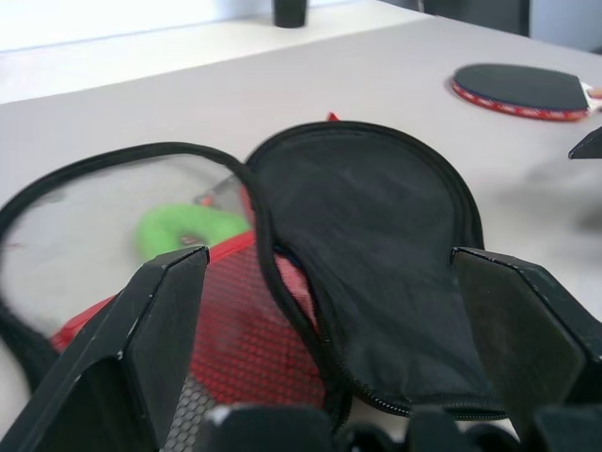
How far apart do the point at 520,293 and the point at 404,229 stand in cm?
18.1

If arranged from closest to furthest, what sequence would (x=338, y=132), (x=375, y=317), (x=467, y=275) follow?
(x=467, y=275) < (x=375, y=317) < (x=338, y=132)

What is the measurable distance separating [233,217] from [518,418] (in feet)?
0.644

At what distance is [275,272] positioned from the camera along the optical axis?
0.648ft

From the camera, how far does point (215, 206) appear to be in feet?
0.894

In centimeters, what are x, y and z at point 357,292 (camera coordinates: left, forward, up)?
(-3.2, 20.9, -3.6)

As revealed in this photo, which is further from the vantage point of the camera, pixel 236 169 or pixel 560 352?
pixel 236 169

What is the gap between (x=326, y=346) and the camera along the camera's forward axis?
0.561 ft

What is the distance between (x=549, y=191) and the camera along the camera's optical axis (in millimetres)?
295

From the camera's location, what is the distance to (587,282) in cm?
22.4

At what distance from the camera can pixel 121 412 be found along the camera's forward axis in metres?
0.061

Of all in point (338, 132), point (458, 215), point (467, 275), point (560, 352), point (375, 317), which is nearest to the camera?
point (560, 352)

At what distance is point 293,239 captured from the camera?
240 mm

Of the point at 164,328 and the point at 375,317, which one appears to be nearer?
the point at 164,328

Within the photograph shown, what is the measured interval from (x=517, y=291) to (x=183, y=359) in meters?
0.071

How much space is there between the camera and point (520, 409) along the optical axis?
73 millimetres

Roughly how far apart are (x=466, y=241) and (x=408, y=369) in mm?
105

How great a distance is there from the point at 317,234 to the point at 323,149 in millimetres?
114

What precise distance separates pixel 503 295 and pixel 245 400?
12.7 centimetres

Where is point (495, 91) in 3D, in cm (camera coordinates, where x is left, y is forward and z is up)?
(-23.4, 44.3, 16.5)

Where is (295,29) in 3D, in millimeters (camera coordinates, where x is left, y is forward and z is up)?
(9, 700, 378)

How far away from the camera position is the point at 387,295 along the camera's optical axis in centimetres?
20.8

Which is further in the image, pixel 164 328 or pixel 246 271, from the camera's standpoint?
pixel 246 271
